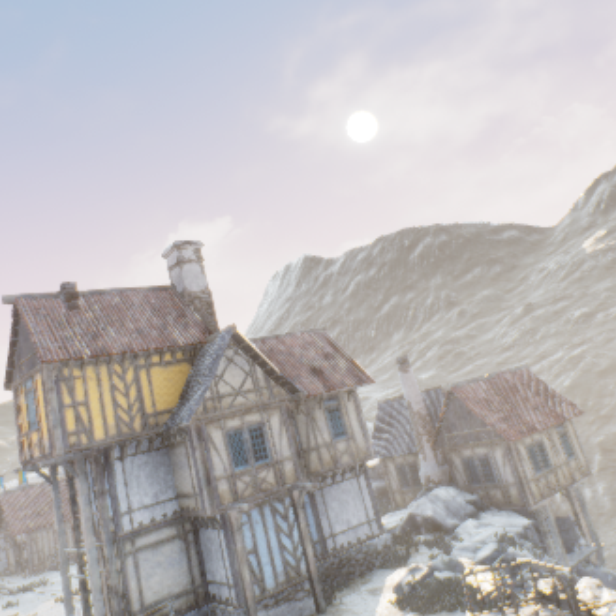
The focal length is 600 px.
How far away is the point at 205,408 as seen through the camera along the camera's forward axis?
21.6 meters

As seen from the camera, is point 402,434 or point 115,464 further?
point 402,434

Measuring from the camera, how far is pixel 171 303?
2547cm

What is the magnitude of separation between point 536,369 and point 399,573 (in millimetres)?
58916

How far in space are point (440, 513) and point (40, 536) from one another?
105 ft

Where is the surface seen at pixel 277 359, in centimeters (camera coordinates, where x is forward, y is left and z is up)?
(2673, 150, -217)

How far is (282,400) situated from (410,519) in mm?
10413

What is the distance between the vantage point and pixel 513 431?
102 ft

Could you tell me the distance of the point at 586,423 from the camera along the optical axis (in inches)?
2445

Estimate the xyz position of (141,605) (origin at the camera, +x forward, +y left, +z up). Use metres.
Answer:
(20.79, 5.62, -9.70)

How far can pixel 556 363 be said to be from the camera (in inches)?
3001

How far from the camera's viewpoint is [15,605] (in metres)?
35.2

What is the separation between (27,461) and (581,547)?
2708 centimetres

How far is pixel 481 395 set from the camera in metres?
33.1

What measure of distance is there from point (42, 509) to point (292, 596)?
108 feet

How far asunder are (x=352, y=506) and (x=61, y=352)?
13509 millimetres

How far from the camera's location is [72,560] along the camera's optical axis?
46.3 meters

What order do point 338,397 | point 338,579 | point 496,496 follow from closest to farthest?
point 338,579
point 338,397
point 496,496

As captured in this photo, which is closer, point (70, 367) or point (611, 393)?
point (70, 367)

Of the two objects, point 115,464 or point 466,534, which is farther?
point 466,534

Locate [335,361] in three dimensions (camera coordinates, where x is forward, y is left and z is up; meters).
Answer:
(28.01, -1.07, -2.32)

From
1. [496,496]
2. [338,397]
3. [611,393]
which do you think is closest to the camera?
[338,397]

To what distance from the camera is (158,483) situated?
22261 mm
